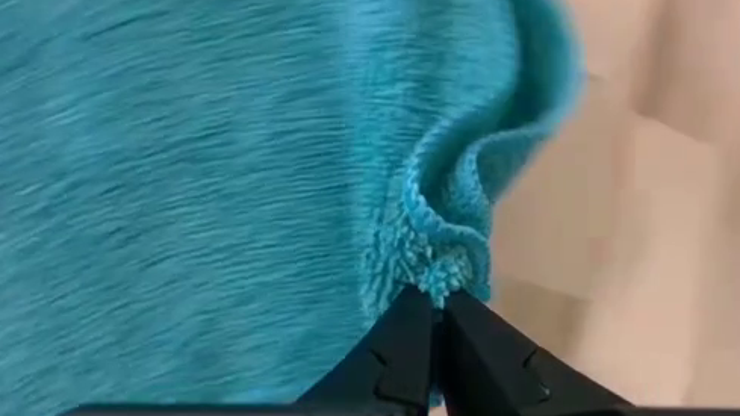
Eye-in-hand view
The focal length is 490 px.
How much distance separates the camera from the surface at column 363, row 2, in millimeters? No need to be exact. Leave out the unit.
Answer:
134
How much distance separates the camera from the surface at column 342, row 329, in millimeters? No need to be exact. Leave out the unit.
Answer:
124
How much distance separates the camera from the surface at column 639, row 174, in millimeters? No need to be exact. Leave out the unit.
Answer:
164
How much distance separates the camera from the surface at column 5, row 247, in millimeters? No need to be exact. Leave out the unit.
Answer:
115
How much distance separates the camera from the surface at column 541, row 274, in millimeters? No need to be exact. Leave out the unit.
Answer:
148
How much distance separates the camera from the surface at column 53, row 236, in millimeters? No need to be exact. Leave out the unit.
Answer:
117
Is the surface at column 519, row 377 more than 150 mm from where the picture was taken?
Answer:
Nope
